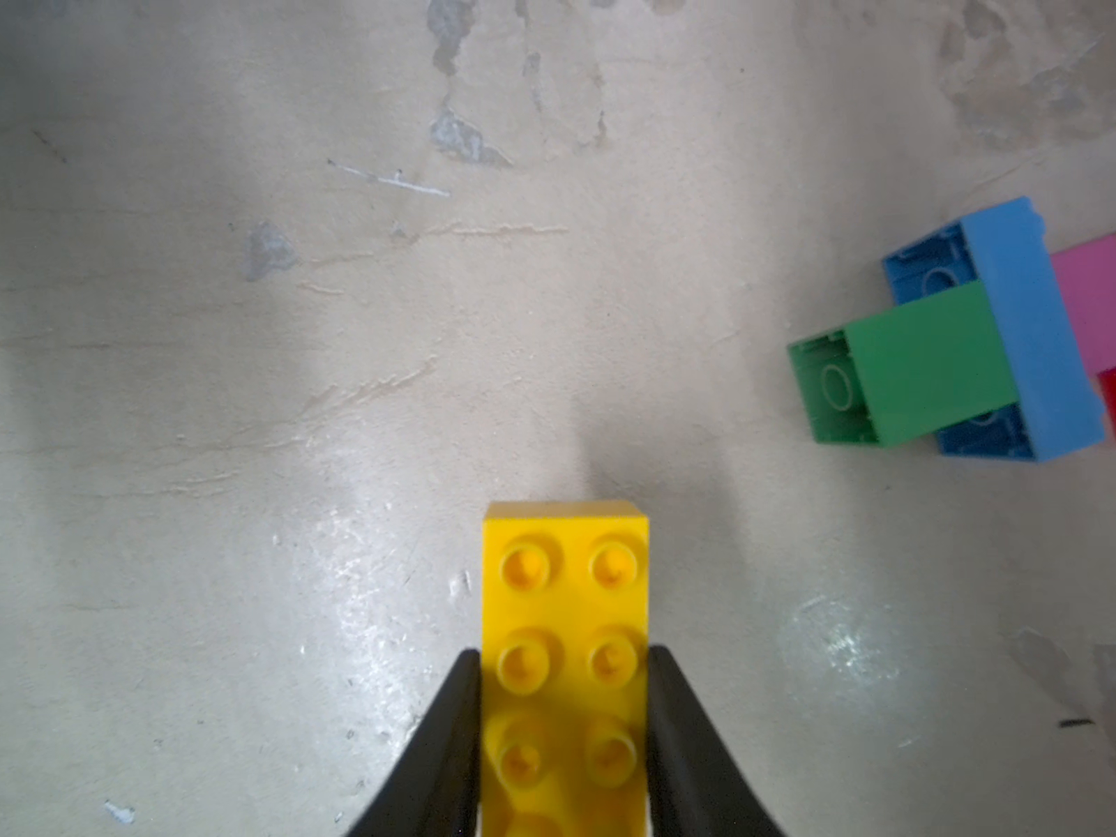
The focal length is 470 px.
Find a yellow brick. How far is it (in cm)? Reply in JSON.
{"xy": [562, 553], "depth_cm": 8.8}
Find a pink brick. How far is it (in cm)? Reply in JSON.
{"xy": [1097, 283], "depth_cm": 12.5}
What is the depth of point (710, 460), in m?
0.153
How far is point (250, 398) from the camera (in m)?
0.150
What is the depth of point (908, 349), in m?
0.123
